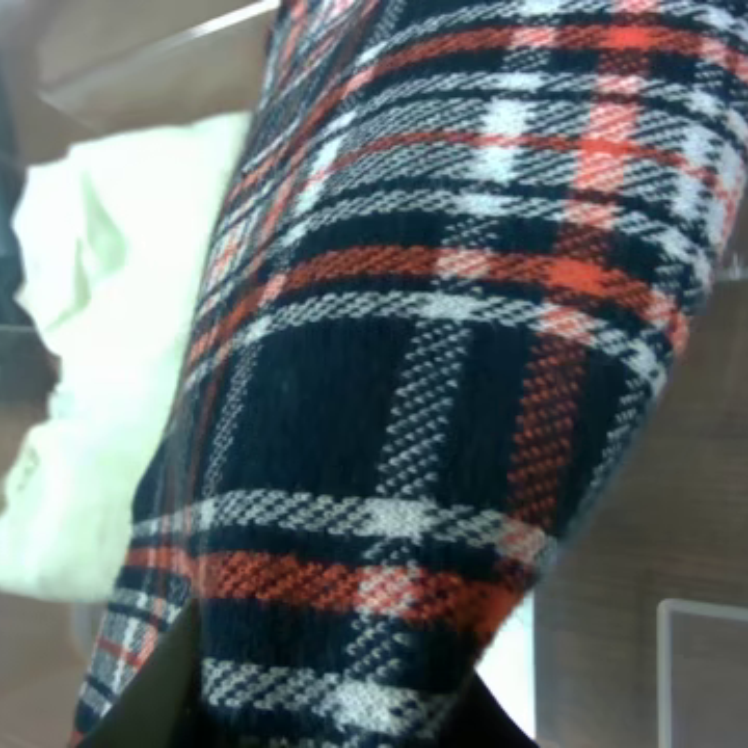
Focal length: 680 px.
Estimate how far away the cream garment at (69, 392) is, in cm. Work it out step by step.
Real size ≈ 17.6 cm
Edge pixels: (14, 590), (142, 132)
Apparent size = sqrt((142 - 14)^2 + (590 - 132)^2) = 476 px
Distance = focal length * real size / apparent size = 680 * 17.6 / 476 = 25.1 cm
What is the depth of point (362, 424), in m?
0.064
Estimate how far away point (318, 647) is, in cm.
5.9
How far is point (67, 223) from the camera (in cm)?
26.6
